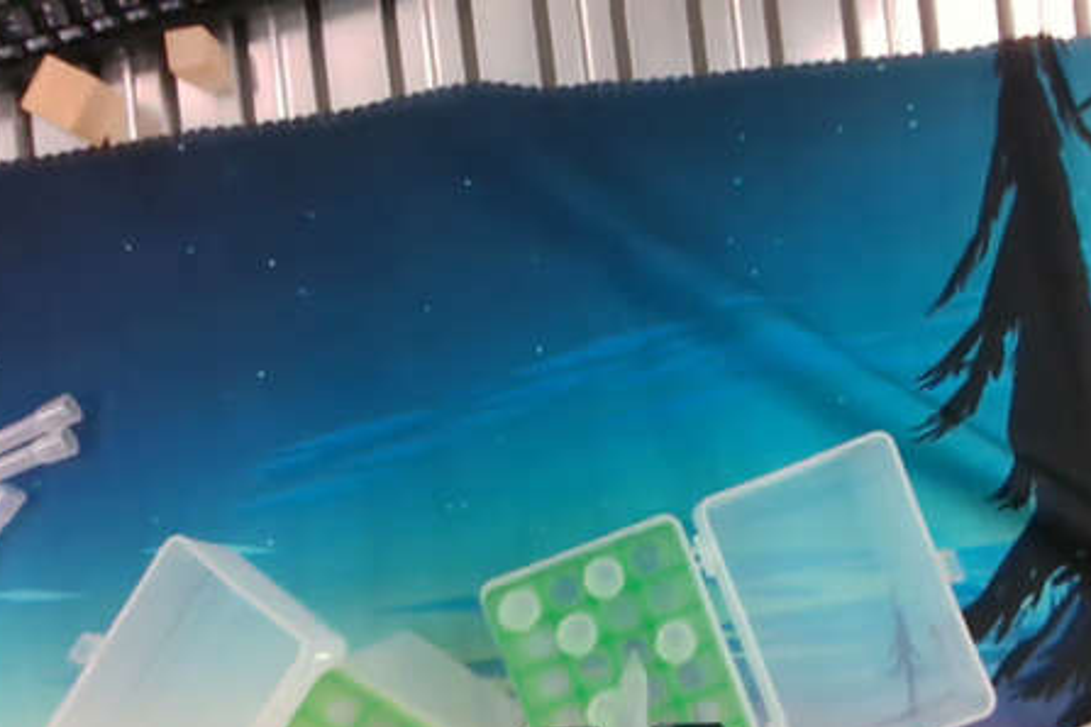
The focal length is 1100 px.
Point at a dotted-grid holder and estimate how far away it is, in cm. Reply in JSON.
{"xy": [608, 601], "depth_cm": 44.0}
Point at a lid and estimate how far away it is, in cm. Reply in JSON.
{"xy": [813, 537], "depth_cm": 57.6}
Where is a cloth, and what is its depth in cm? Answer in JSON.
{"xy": [440, 325], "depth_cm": 58.2}
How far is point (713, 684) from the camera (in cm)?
44.1
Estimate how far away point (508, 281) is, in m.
0.581
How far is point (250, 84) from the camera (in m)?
0.588
